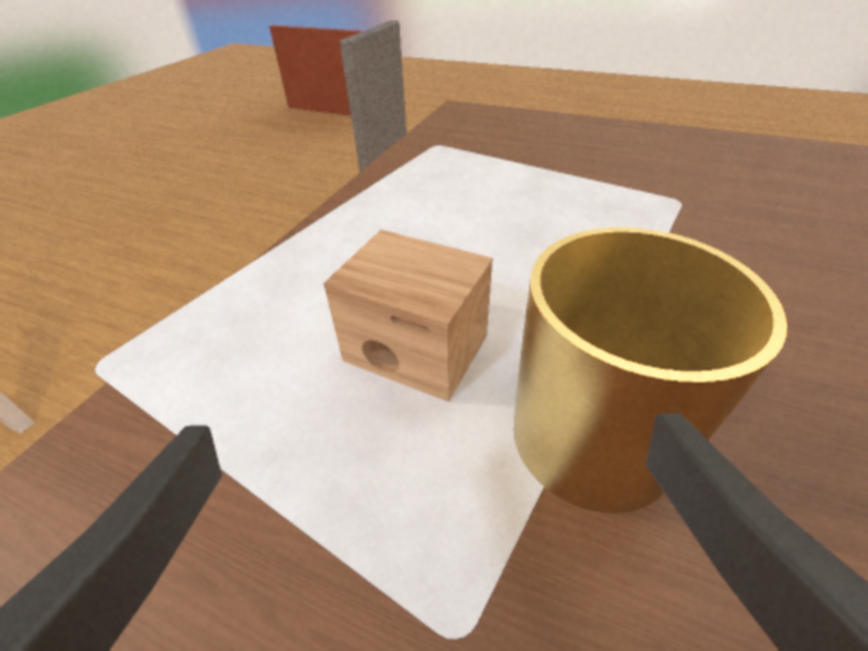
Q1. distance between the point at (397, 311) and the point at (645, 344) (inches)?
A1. 5.2

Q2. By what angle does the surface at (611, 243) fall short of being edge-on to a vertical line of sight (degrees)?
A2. 1

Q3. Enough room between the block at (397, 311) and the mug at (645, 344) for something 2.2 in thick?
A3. no

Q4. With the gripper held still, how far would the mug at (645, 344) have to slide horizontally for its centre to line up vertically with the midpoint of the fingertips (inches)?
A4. 4.6

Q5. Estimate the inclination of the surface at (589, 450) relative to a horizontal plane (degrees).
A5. 88

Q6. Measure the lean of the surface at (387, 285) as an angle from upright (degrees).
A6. 90

